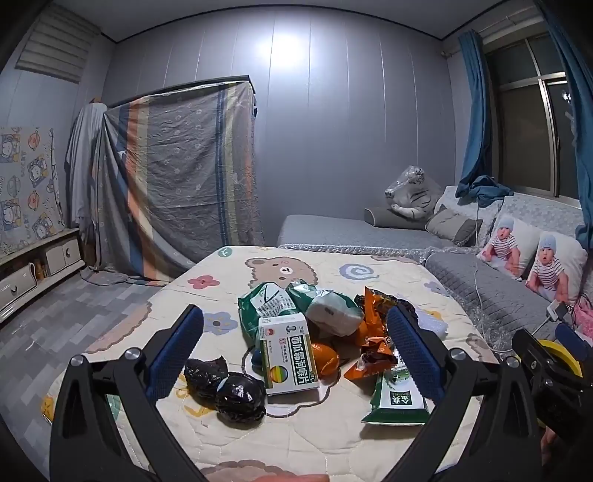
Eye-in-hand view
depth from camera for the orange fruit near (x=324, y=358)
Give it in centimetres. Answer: 28.0cm
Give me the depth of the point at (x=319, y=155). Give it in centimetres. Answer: 206.0cm
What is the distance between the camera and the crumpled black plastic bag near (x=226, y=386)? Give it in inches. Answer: 8.3in
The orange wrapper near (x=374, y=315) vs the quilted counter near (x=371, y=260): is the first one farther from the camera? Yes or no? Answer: No
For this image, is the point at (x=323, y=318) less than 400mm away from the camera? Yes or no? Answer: Yes
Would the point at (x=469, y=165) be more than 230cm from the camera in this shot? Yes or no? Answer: No
